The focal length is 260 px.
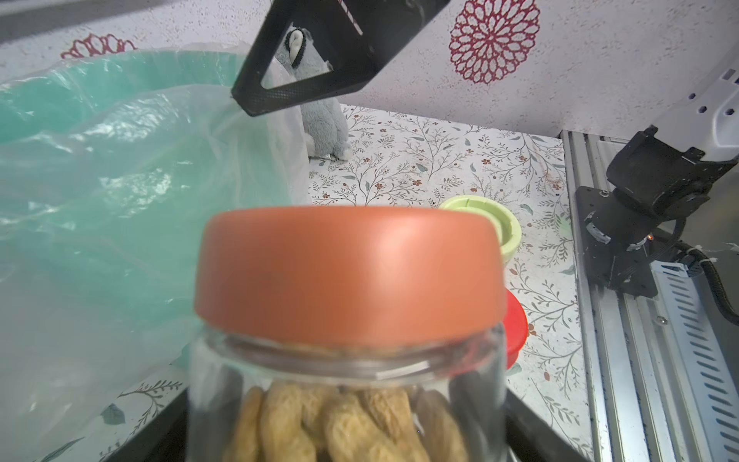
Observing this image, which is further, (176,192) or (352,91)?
(352,91)

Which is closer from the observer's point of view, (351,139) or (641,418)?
(641,418)

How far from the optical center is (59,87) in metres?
0.22

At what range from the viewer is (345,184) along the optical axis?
501 millimetres

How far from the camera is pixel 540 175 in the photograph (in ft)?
1.61

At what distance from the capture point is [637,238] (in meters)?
0.36

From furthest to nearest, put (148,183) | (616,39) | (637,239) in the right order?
(616,39) → (637,239) → (148,183)

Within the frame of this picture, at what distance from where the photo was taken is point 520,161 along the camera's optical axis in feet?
1.71

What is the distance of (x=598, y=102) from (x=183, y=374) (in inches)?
34.29

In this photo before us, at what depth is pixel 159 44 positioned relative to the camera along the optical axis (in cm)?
48.6

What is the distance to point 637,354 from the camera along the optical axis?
11.64 inches

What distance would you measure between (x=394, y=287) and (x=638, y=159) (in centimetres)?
47.0

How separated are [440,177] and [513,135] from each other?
0.759 ft

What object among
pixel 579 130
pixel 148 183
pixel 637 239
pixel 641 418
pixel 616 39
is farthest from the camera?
pixel 579 130

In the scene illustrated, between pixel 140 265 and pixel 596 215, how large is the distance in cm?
54.9

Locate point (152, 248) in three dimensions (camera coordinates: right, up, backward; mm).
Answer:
(-81, -8, -106)

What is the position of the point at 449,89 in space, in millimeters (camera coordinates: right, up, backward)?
(245, 324, -644)

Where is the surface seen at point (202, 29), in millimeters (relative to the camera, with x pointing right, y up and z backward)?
(-312, 392, -542)

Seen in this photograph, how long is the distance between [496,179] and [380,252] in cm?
52.7

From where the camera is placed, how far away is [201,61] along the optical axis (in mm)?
240

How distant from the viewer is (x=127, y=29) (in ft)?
1.44

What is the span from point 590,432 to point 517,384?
0.07 m

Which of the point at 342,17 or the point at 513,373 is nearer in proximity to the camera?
the point at 342,17
